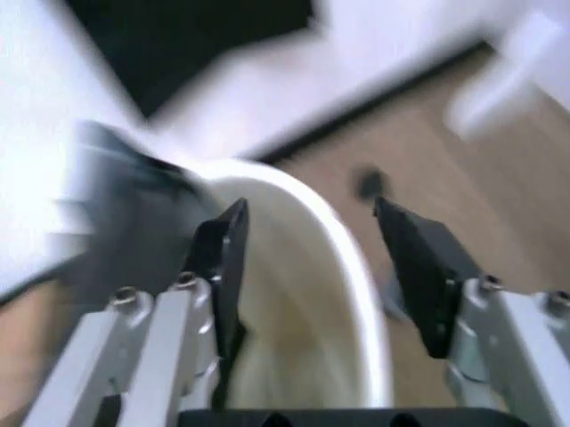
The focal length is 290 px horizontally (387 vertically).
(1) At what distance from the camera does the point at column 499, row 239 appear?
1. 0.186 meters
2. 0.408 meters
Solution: 2
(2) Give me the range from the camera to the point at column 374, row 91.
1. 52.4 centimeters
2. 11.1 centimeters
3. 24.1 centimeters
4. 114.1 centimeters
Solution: 1
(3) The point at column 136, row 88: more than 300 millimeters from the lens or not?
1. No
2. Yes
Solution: 2
